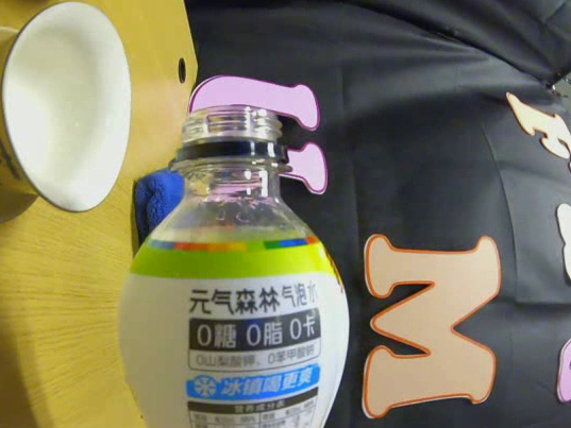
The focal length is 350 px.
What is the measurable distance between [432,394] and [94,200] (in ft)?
2.290

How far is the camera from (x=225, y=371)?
56mm

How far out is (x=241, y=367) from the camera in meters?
0.057

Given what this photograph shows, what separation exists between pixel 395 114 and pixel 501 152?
0.357 metres

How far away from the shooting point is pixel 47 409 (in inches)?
5.35

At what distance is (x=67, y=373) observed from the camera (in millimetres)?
172

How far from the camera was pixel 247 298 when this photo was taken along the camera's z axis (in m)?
0.062

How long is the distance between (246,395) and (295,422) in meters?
0.017

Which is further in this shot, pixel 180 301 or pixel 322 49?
pixel 322 49

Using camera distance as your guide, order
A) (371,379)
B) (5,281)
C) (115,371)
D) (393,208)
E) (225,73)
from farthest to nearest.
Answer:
(225,73), (393,208), (371,379), (115,371), (5,281)

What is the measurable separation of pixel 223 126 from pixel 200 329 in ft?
0.183

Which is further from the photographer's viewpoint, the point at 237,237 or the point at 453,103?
the point at 453,103

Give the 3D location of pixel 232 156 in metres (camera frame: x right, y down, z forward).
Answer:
(-0.012, -0.016, 0.082)

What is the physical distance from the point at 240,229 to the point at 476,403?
0.771m

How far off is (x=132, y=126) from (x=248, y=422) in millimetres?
366

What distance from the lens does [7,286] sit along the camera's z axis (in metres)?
0.130

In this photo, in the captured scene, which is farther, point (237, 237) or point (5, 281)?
point (5, 281)

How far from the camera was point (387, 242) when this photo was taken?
2.202 ft

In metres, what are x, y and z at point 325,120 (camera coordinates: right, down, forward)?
(0.101, -0.260, 0.801)

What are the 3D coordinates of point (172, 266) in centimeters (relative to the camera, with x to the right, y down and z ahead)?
(-2.2, 1.1, 6.5)

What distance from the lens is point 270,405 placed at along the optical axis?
0.191 ft

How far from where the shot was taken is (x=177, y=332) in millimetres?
59

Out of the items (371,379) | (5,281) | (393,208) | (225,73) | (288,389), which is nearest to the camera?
(288,389)
